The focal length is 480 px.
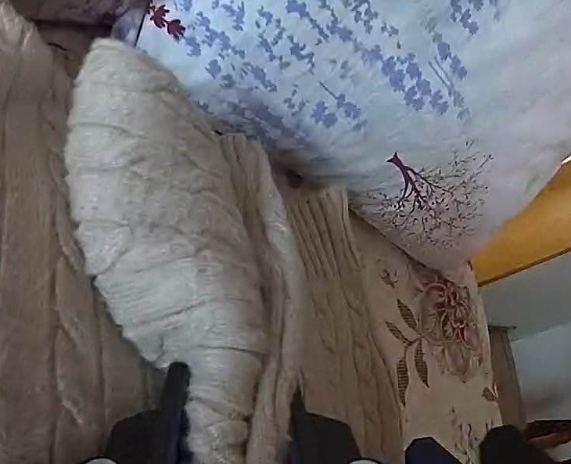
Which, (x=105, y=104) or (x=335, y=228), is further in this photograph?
(x=335, y=228)

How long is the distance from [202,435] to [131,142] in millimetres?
79

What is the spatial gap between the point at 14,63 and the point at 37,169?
0.136 ft

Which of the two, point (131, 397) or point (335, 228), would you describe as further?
point (335, 228)

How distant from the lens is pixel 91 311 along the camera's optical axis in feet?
0.362

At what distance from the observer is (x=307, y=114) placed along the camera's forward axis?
0.236 meters

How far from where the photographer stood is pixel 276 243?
0.151m

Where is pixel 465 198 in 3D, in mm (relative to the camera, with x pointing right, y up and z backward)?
(131, 25, -331)

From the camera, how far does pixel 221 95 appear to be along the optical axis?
219mm

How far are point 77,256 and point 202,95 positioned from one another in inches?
4.92

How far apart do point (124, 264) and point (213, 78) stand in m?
0.124

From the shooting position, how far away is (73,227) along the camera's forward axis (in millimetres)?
119

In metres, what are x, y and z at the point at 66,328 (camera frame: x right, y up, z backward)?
(-0.051, -0.022, -0.102)

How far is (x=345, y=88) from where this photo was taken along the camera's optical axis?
232 millimetres

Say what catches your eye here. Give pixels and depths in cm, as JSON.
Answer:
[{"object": "lavender-print pillow", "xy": [400, 5], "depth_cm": 21.2}]

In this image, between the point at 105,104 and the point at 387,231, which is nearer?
the point at 105,104

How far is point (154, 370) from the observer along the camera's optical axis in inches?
4.52

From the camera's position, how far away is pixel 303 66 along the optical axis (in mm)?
217
